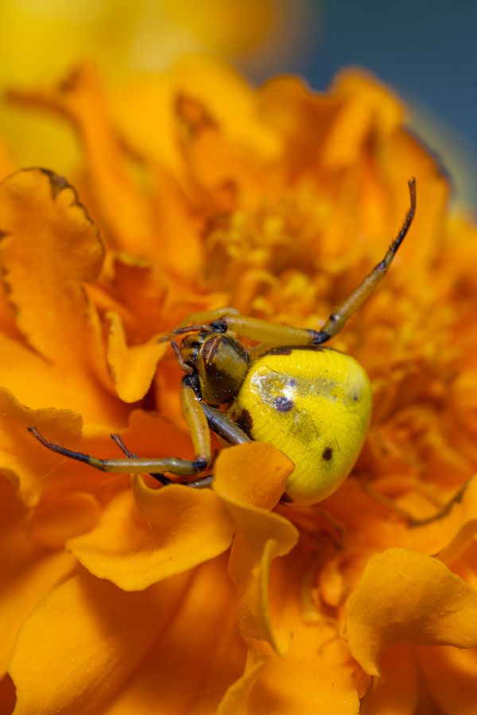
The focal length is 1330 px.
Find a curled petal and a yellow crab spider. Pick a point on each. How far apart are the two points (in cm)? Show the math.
Curled petal: pixel (255, 530), depth ≈ 5.1 cm
Yellow crab spider: pixel (267, 395), depth ≈ 5.6 cm
Gap across the image ≈ 0.5 cm
Depth gap = 5.6 − 5.1 = 0.5 cm
Total distance = √(gap across the image² + depth gap²) = √(0.5² + 0.5²) = 0.7 cm
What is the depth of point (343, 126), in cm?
7.9
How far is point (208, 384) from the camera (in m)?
0.06
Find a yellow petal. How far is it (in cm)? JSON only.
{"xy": [153, 535], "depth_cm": 5.5}
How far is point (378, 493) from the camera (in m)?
0.07
